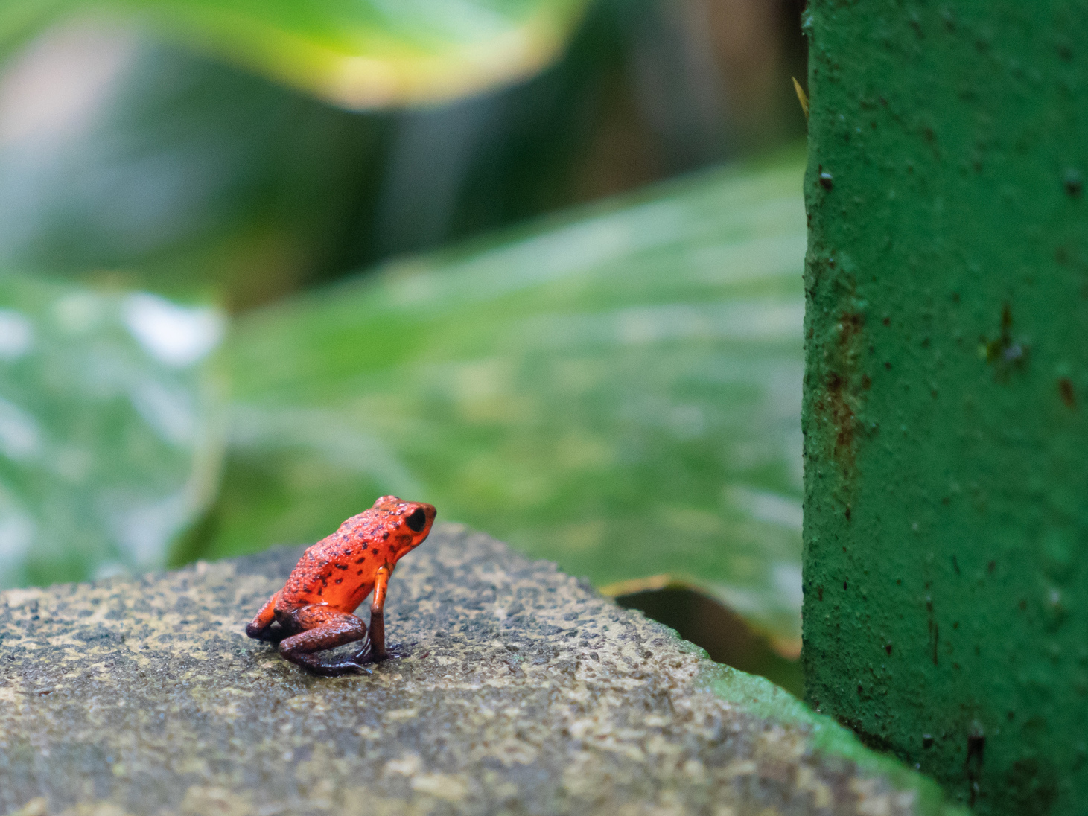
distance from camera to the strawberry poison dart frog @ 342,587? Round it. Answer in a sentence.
The camera is separated from the strawberry poison dart frog @ 342,587 by 15 centimeters.
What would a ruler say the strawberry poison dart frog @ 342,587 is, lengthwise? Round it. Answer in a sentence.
In the real world, the longest dimension of the strawberry poison dart frog @ 342,587 is about 2 centimeters.
